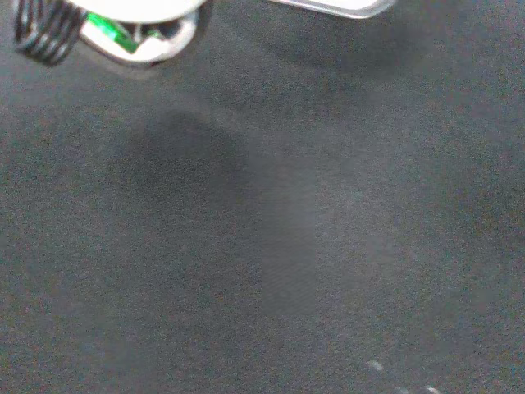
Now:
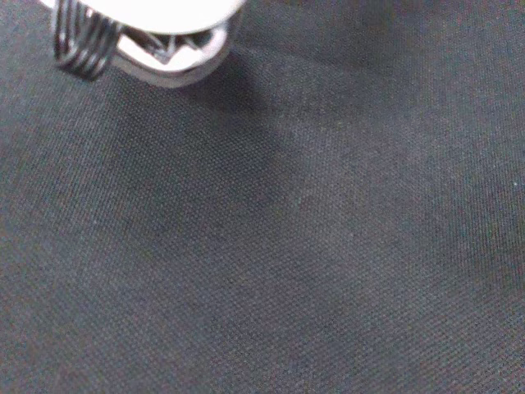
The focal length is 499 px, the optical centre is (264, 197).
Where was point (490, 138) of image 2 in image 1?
[507, 145]
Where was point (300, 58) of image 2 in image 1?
[344, 76]
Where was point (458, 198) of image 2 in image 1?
[480, 197]
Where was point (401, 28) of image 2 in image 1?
[429, 47]
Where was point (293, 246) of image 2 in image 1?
[347, 239]
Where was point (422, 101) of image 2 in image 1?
[448, 113]
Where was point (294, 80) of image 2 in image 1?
[339, 95]
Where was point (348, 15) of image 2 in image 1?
[383, 35]
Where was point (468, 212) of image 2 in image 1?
[489, 209]
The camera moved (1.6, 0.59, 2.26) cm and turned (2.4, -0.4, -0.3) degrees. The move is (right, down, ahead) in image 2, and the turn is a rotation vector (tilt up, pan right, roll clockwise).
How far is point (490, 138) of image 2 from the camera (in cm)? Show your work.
In image 1: (507, 145)
Lens distortion: small
Without the rotation = (507, 145) rotated by (-2.4, 0.4, 0.3) degrees = (511, 167)
Parallax in y = 167 − 138 = 29 px
Pixels from centre = 167 − 197 = -30 px
Depth = (focal length × move down − pixels from centre × move ahead) / parallax = (499 × 0.59 − (-30) × 2.26) / 29 = (294.41 − (-67.8)) / 29 = 362.21 / 29 = 12.5 cm
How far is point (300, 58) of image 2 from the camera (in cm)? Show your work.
In image 1: (344, 76)
Lens distortion: small
Without the rotation = (344, 76) rotated by (-2.4, 0.4, 0.3) degrees = (347, 98)
Parallax in x = 347 − 300 = 47 px
Pixels from centre = 347 − 264 = 83 px
Depth = (focal length × move right − pixels from centre × move ahead) / parallax = (499 × 1.6 − 83 × 2.26) / 47 = (798.4 − 187.58) / 47 = 610.82 / 47 = 13.0 cm
